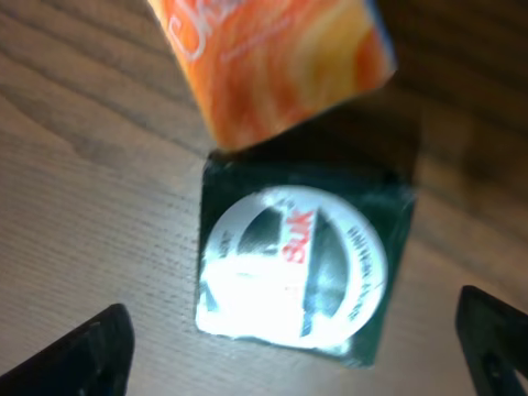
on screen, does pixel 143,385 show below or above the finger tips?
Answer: Below.
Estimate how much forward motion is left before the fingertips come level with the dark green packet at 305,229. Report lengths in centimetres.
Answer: About 2.1 centimeters.
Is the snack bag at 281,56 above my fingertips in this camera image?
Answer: Yes.
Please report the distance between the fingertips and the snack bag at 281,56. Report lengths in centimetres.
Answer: About 7.0 centimeters.
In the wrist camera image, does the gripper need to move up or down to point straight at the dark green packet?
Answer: Up.
